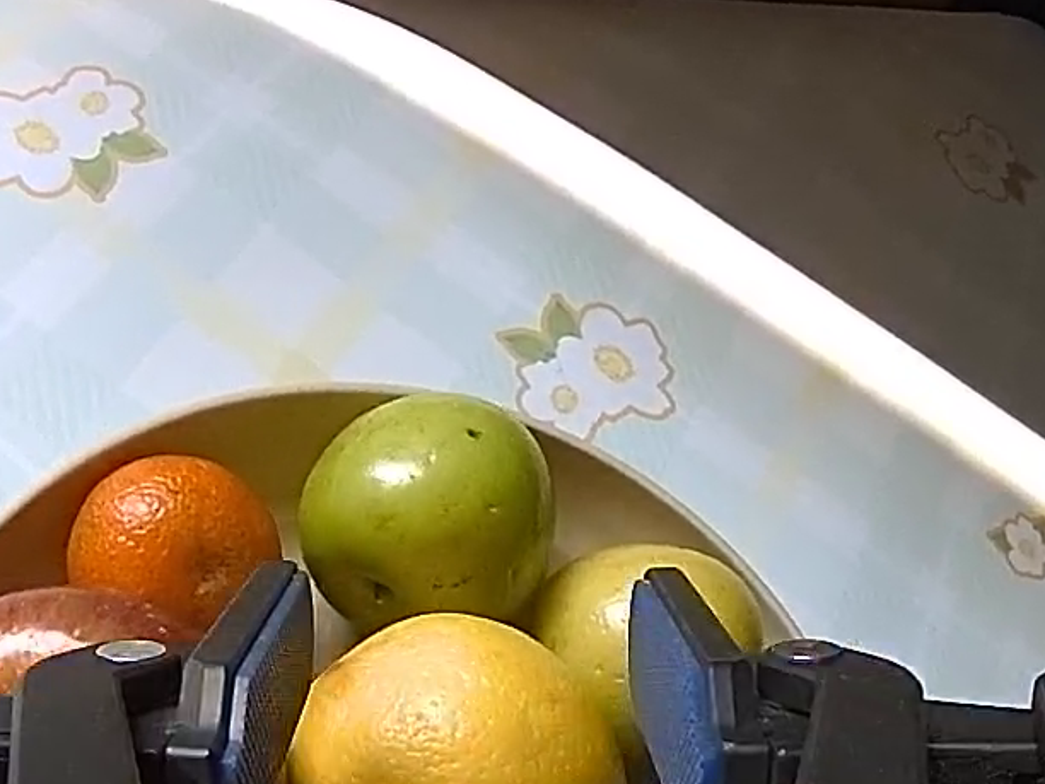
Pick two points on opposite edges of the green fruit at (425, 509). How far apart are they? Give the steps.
Physical span: about 4.6 cm
Endpoints: (300, 519), (552, 500)
Span in pixels = sqrt((552 - 300)^2 + (519 - 500)^2) = 253 px
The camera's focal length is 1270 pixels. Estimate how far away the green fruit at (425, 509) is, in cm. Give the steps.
Depth = focal length * physical span / span in pixels = 1270 * 4.6 / 253 = 23.1 cm
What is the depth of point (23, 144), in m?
0.28
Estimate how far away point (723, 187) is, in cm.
36.5
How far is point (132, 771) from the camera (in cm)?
8.3
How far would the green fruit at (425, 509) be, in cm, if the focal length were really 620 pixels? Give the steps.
Depth = focal length * physical span / span in pixels = 620 * 4.6 / 253 = 11.3 cm
